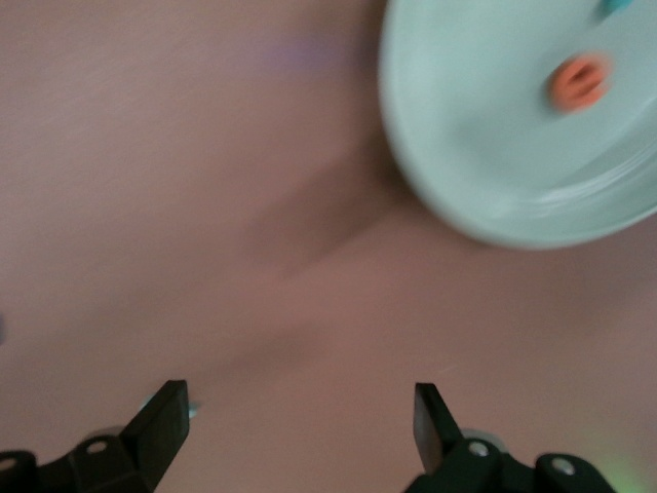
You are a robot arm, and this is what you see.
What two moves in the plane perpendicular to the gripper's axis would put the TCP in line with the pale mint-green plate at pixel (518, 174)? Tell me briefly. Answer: Shift 11.9 centimeters right and 9.4 centimeters up.
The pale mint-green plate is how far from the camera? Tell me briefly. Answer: Roughly 22.6 centimeters.
